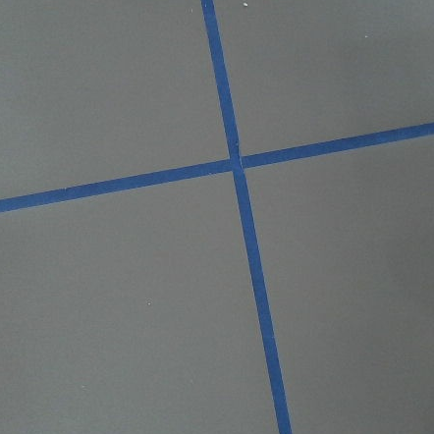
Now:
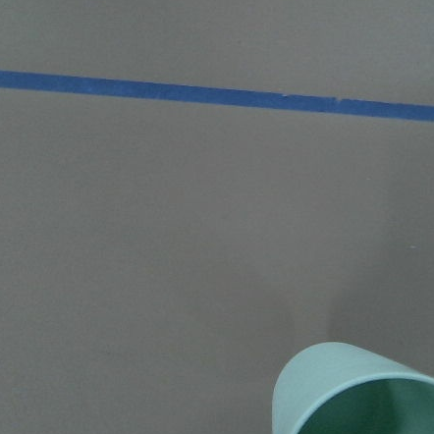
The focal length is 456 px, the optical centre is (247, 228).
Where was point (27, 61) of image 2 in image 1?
[337, 131]
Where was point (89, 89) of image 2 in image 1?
[383, 140]
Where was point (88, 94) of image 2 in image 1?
[383, 143]
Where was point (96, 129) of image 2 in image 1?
[394, 166]
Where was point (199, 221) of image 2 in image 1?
out of view
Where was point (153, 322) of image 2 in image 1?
out of view
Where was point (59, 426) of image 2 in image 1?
[421, 374]
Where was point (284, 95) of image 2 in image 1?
out of view
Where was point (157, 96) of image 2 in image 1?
[429, 132]
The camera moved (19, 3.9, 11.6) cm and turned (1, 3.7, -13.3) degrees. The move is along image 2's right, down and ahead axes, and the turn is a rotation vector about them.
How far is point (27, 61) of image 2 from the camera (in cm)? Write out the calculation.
Same point in image 1: (337, 131)
Lens distortion: small
Corrected for the turn = (337, 131) rotated by (-1, -3.7, 13.3) degrees = (325, 160)
Shift in x = 325 − 27 = 298 px
Pixels from centre = 325 − 247 = 78 px
Depth = (focal length × move right − pixels from centre × move ahead) / shift = (456 × 19 − 78 × 11.6) / 298 = (8664 − 904.8) / 298 = 7759.2 / 298 = 26.0 cm
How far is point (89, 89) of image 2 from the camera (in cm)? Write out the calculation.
Same point in image 1: (383, 140)
Lens distortion: small
Corrected for the turn = (383, 140) rotated by (-1, -3.7, 13.3) degrees = (367, 179)
Shift in x = 367 − 89 = 278 px
Pixels from centre = 367 − 247 = 120 px
Depth = (focal length × move right − pixels from centre × move ahead) / shift = (456 × 19 − 120 × 11.6) / 278 = (8664 − 1392) / 278 = 7272 / 278 = 26.2 cm
